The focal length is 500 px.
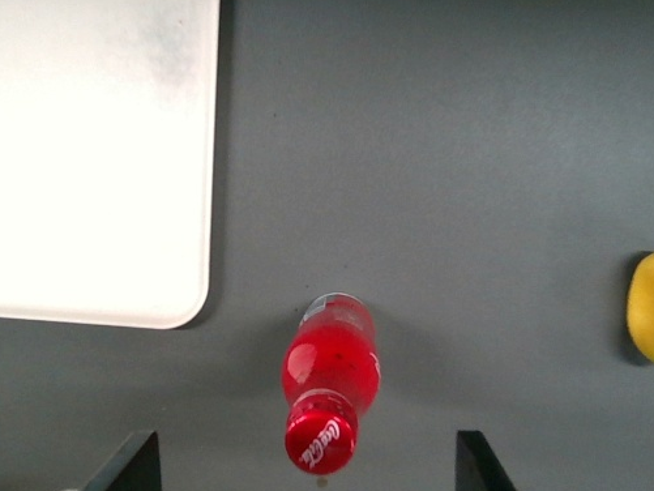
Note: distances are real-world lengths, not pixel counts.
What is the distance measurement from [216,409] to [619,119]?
14.13 inches

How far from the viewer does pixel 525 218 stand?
0.36 m

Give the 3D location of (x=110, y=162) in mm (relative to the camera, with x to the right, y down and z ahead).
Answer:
(-155, -59, 363)

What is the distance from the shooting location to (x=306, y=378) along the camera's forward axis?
0.22 meters

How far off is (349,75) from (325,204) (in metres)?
0.09

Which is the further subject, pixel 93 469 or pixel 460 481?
pixel 93 469

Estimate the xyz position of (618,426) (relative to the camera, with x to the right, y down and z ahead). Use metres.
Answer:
(0.219, 0.136, 0.366)

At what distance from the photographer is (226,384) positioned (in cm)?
37.3

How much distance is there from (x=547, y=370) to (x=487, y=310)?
65 mm

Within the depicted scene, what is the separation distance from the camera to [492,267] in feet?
1.18

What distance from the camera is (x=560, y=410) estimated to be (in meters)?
0.37

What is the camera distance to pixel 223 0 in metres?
0.35

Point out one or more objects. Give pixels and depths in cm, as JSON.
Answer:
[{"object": "bottle", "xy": [329, 379], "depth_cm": 21.7}, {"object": "tray", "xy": [55, 137], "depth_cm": 36.3}]

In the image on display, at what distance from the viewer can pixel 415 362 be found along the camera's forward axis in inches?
14.46

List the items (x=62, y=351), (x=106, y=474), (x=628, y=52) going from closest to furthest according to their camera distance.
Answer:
(x=106, y=474) < (x=628, y=52) < (x=62, y=351)

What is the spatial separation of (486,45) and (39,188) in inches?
13.10

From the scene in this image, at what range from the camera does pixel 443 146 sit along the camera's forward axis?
1.170 feet

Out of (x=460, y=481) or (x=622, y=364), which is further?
(x=622, y=364)
